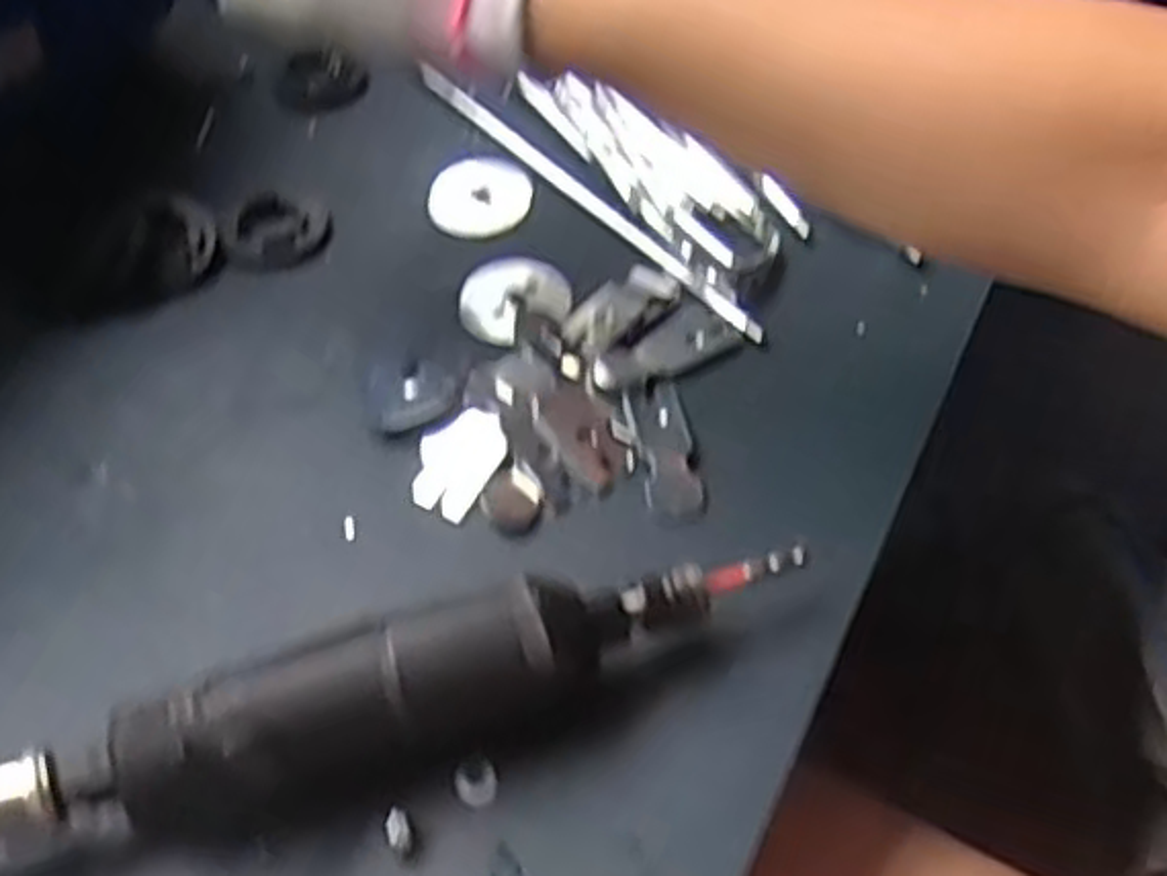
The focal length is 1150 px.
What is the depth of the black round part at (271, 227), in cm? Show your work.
Opposite edges: (223, 231), (332, 231)
Physical size ≈ 4.8 cm
Size in the image = 332 - 223 = 109 px
Distance = focal length · physical size / size in the image = 1150 · 4.8 / 109 = 50.6 cm
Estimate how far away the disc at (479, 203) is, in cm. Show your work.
Opposite edges: (427, 198), (532, 198)
Physical size ≈ 4.9 cm
Size in the image = 532 - 427 = 105 px
Distance = focal length · physical size / size in the image = 1150 · 4.9 / 105 = 53.7 cm
